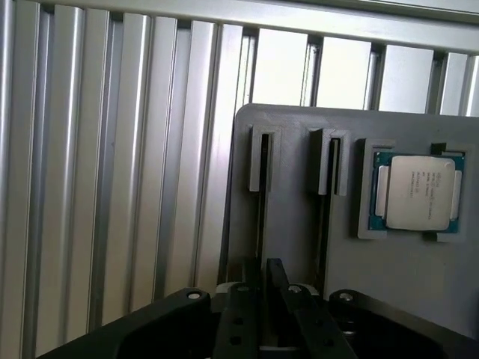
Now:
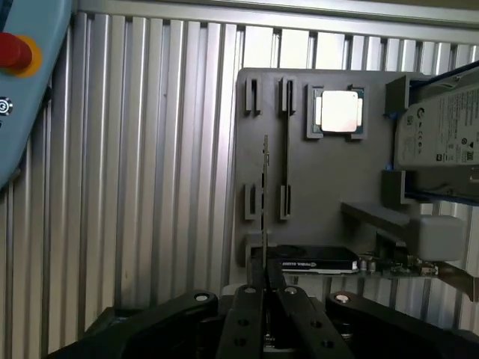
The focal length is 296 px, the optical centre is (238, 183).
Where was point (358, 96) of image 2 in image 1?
[456, 167]
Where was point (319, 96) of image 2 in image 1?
[386, 164]
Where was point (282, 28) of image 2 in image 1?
[324, 36]
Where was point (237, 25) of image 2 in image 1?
[244, 26]
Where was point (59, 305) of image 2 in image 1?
out of view
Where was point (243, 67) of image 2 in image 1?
[250, 100]
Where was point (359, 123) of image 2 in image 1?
[454, 215]
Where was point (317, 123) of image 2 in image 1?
[379, 212]
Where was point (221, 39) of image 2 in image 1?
[214, 47]
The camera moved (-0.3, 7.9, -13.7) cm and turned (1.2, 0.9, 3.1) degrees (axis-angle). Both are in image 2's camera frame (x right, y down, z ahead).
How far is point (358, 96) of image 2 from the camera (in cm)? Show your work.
In image 1: (456, 167)
Lens distortion: small
Corrected for the turn = (456, 167) rotated by (-1.2, -0.9, -3.1) degrees = (448, 162)
Parallax in x = 448 - 358 = 90 px
Pixels from centre = 448 - 238 = 210 px
Depth = (focal length * move right - pixels from centre * move ahead) / parallax = (296 * (-0.3) - 210 * (-13.7)) / 90 = (-88.8 - (-2877)) / 90 = 2788.2 / 90 = 31.0 cm
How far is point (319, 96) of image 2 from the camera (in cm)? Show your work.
In image 1: (386, 164)
Lens distortion: small
Corrected for the turn = (386, 164) rotated by (-1.2, -0.9, -3.1) degrees = (379, 163)
Parallax in y = 163 - 96 = 67 px
Pixels from centre = 163 - 183 = -20 px
Depth = (focal length * move down - pixels from centre * move ahead) / parallax = (296 * 7.9 - (-20) * (-13.7)) / 67 = (2338.4 - 274) / 67 = 2064.4 / 67 = 30.8 cm
